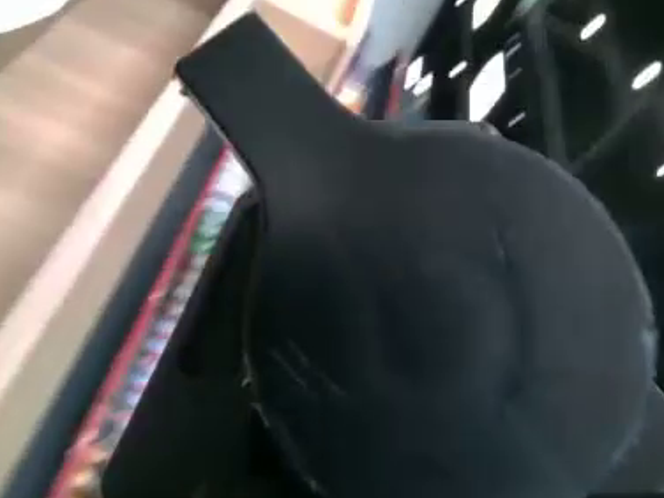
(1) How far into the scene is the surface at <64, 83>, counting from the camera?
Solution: Approx. 0.737 m
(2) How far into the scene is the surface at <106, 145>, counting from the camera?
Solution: Approx. 0.708 m
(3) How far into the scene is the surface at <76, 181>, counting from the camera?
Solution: Approx. 0.663 m
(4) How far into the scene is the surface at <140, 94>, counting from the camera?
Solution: Approx. 0.779 m
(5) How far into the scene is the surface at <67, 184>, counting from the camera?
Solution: Approx. 0.656 m
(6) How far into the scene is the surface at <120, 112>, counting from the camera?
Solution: Approx. 0.747 m
